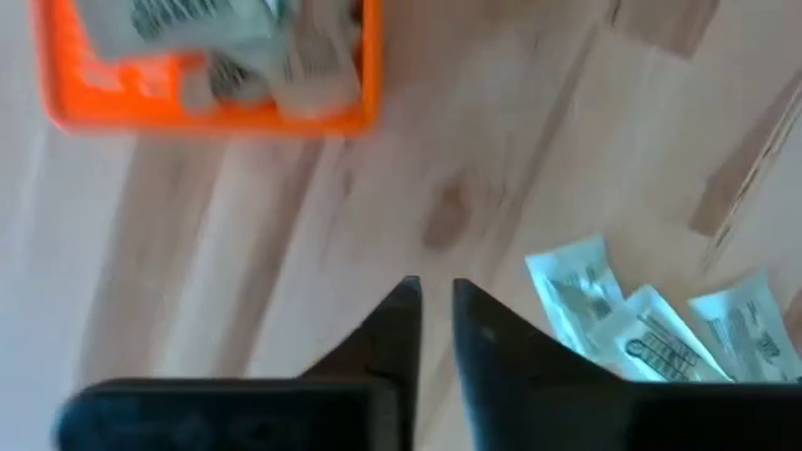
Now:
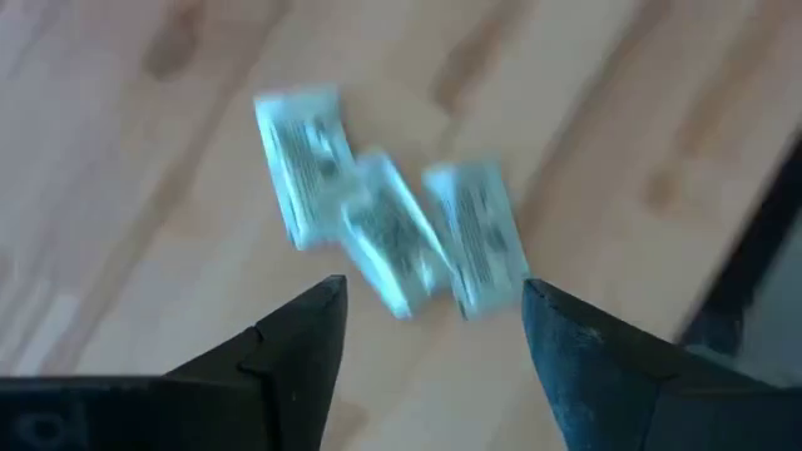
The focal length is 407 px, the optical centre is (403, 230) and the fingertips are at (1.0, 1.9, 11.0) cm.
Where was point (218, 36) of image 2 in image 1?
[483, 204]
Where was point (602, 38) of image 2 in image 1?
out of view
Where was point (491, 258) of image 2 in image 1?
[765, 364]
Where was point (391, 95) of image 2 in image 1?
[651, 230]
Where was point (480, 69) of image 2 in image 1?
[743, 190]
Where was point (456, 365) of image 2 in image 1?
out of view
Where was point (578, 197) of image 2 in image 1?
out of view
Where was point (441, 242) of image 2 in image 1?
[715, 357]
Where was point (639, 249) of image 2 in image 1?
out of view
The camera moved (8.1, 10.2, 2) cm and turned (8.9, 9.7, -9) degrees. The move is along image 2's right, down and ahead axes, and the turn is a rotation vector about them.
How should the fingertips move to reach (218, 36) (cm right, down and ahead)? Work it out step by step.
Match in image 1: (483, 204)
Lens distortion: small
With the camera's turn undone = (483, 204) rotated by (-8.9, -9.7, 9) degrees = (411, 274)
Disparity in y = 274 − 36 = 238 px
Pixels from centre = 274 − 230 = 44 px
Depth = (focal length × move down − pixels from centre × move ahead) ÷ disparity = (407 × 10.2 − 44 × 2) ÷ 238 = (4151.4 − 88) ÷ 238 = 4063.4 ÷ 238 = 17.1 cm
Right of the camera = (x − centre x) × depth ÷ focal length = (218 − 403) × 17.1 ÷ 407 = -7.8 cm
Down from the camera = (y − centre y) × depth ÷ focal length = (36 − 230) × 17.1 ÷ 407 = -8.2 cm
From the fingertips = (right, down, depth) − fingertips = (-7.8, -8.2, 17.1) − (1.0, 1.9, 11.0) = (-8.8, -10.1, 6.1) cm
Would the fingertips close on that exact spot? no
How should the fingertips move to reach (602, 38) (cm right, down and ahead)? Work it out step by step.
Match in image 1: out of view, so can't triangulate
Depth by eye ≈ 18.0 cm
Right of the camera = (x − centre x) × depth ÷ focal length = (602 − 403) × 18.0 ÷ 407 = 8.8 cm
Down from the camera = (y − centre y) × depth ÷ focal length = (38 − 230) × 18.0 ÷ 407 = -8.5 cm
From the fingertips = (right, down, depth) − fingertips = (8.8, -8.5, 18.0) − (1.0, 1.9, 11.0) = (7.8, -10.4, 7.0) cm
Would the fingertips close on that exact spot? no
